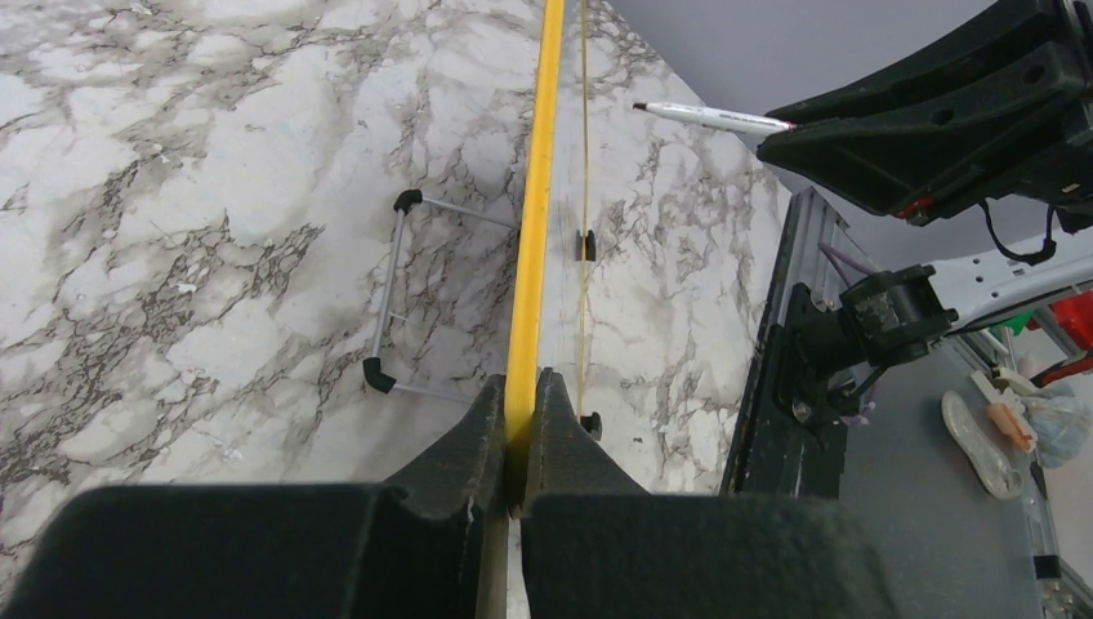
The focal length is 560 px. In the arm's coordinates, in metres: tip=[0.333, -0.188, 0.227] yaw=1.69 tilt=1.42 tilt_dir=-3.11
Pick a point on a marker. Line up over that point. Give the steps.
Marker: at (718, 119)
Where the gripper would land: (341, 518)
Offset right in the image ≈ 0.109 m
Offset up in the image ≈ 0.170 m
Image right, in the arm's axes = (cos(yaw), sin(yaw)) = (cos(1.69), sin(1.69)) = (-0.119, 0.993)
Image up, in the arm's axes = (-sin(yaw), cos(yaw)) = (-0.993, -0.119)
Move = offset right × image right + offset up × image up = 0.109 × (-0.119, 0.993) + 0.170 × (-0.993, -0.119) = (-0.182, 0.088) m
Target = tip + move = (0.333, -0.188) + (-0.182, 0.088) = (0.151, -0.100) m
Distance to move = √((-0.182)² + 0.088²) = 0.202 m
Lined up already (within 0.02 m)? 0.202 ≥ 0.02, so no
